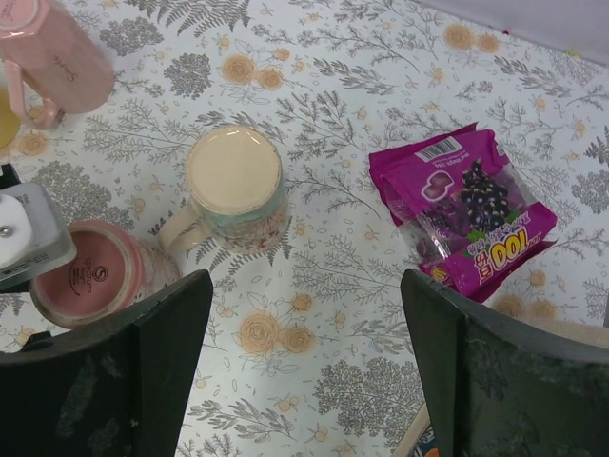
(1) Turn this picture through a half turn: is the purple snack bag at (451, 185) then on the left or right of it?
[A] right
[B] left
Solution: [B]
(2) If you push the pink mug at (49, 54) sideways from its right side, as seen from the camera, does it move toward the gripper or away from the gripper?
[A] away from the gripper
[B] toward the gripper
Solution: [A]
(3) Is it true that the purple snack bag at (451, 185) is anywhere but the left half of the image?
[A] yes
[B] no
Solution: [A]
